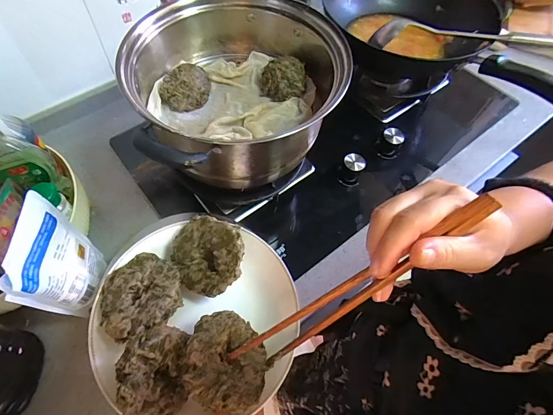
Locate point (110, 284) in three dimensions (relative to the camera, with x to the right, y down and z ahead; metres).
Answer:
(-0.168, 0.077, 0.313)

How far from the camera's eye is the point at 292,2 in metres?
0.494

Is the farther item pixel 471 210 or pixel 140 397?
pixel 140 397

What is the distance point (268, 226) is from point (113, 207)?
11.20 inches

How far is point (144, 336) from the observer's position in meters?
0.269

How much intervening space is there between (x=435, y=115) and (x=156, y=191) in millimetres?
708

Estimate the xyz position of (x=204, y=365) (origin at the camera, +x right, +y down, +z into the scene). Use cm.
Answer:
(-6.1, 13.4, 27.1)

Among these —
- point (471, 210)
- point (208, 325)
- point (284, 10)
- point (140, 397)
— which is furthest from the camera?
point (284, 10)

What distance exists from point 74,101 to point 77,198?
293mm

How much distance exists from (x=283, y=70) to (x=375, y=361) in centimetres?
41.0

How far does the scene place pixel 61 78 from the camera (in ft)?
1.928

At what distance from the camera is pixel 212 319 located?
30.1 centimetres

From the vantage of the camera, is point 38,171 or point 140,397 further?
point 38,171

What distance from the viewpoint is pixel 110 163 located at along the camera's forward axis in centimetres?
60.7

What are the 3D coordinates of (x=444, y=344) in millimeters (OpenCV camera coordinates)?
(152, 125, 313)

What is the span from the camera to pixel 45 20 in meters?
0.515

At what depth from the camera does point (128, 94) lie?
0.369 meters

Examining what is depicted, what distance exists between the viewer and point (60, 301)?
384 mm

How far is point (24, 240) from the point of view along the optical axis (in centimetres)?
33.6

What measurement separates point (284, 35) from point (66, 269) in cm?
47.6

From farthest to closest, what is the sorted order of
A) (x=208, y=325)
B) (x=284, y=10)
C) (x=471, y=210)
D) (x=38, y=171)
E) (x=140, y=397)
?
(x=284, y=10) > (x=38, y=171) > (x=208, y=325) > (x=140, y=397) > (x=471, y=210)

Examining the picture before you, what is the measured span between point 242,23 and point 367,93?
0.319m
